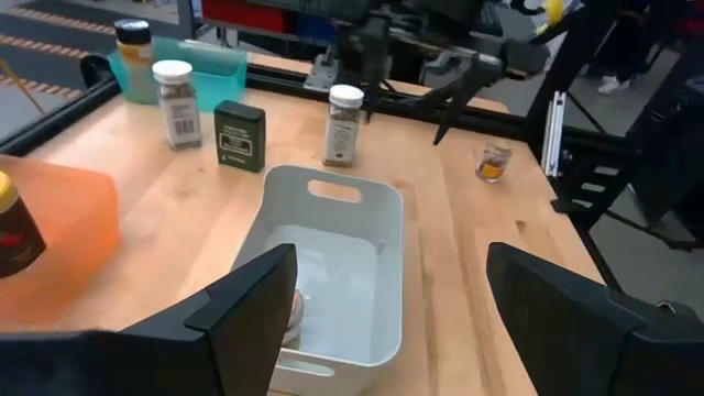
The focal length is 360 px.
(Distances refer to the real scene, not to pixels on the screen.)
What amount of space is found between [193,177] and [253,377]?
41.9 cm

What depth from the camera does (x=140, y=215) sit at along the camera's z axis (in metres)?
0.389

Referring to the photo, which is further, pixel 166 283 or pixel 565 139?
pixel 565 139

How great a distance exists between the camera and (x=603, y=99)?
3.490 meters

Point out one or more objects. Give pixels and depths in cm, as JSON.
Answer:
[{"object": "grey bin", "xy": [330, 274], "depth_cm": 37.0}]

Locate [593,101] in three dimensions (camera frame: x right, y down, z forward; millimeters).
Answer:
(2292, -958, 3394)

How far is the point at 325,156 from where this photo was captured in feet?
1.682

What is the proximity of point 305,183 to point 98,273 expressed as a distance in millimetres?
210

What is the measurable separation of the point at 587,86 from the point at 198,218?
440.4 centimetres

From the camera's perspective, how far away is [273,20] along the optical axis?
83.19 inches

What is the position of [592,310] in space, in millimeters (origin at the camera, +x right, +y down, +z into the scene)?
(43, 20, 64)

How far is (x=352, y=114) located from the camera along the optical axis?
1.530 feet

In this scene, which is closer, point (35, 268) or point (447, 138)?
point (35, 268)

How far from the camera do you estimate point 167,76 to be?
42.2 cm

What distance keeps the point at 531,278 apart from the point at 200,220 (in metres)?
0.382

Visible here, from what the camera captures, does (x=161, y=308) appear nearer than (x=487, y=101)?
Yes

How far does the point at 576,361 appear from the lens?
6.8 centimetres

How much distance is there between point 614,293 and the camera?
72mm
